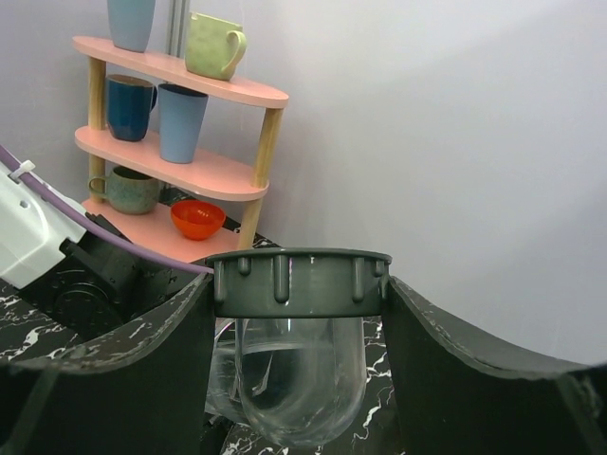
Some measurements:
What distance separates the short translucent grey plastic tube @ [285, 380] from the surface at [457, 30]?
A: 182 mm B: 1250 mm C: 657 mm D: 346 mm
C
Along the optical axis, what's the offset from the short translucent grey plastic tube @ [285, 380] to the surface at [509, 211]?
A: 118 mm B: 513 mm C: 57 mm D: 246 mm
B
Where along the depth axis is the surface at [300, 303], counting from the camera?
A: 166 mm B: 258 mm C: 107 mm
C
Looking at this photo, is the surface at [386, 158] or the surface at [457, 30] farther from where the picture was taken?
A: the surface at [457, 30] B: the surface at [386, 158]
B
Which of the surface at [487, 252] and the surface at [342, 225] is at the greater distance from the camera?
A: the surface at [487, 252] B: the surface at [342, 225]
B
